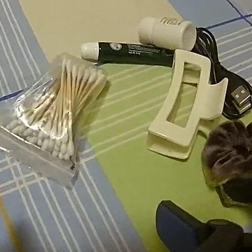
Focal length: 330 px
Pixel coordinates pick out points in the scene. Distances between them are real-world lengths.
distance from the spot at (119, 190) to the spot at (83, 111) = 64 mm.
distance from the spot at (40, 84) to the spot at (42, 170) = 67 mm.
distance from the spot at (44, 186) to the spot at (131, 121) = 83 mm.
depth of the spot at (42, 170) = 223 mm.
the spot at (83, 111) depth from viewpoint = 244 mm.
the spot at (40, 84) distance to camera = 246 mm.
